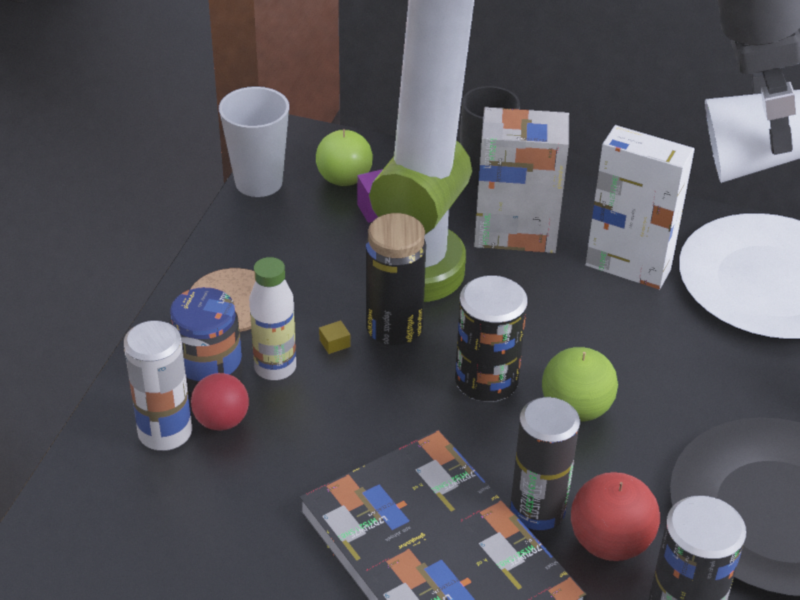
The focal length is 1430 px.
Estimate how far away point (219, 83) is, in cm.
276.1
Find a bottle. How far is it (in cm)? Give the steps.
Location: (272, 321)
Edges: (251, 319), (293, 317)
Size in the image = √((293 − 251)² + (319 − 317)²) = 42 px
True size ≈ 4.2 cm
Depth = focal length × true size ÷ size in the image = 1430 × 4.2 ÷ 42 = 143.0 cm
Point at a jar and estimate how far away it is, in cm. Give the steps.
Location: (207, 334)
Edges: (195, 288), (217, 372)
Size in the image = √((217 − 195)² + (372 − 288)²) = 87 px
True size ≈ 8.8 cm
Depth = focal length × true size ÷ size in the image = 1430 × 8.8 ÷ 87 = 144.6 cm
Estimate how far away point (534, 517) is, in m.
1.333
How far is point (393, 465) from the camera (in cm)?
137.6
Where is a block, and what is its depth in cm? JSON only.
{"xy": [334, 337], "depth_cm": 150.9}
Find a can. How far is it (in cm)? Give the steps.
Location: (158, 385)
Edges: (131, 389), (185, 382)
Size in the image = √((185 − 131)² + (389 − 382)²) = 54 px
True size ≈ 5.1 cm
Depth = focal length × true size ÷ size in the image = 1430 × 5.1 ÷ 54 = 135.1 cm
